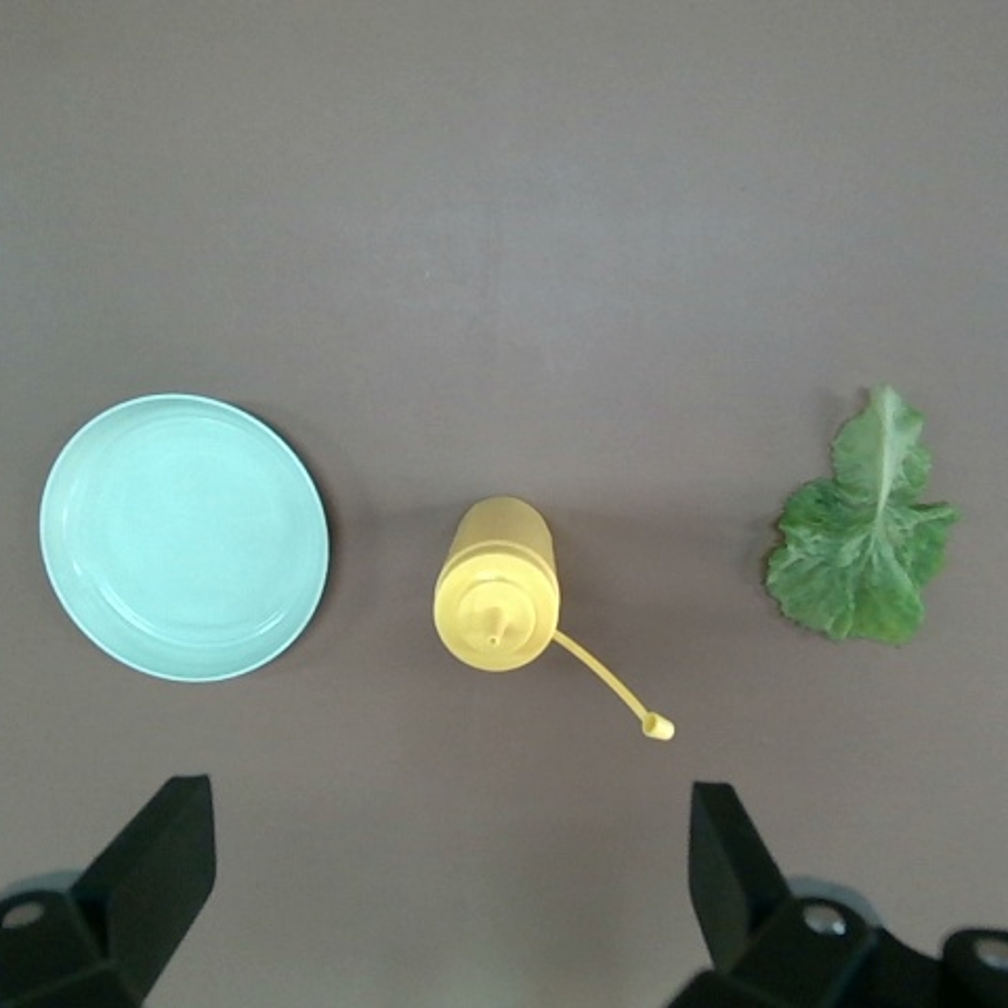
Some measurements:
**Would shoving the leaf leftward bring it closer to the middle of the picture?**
yes

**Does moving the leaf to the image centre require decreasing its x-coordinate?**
yes

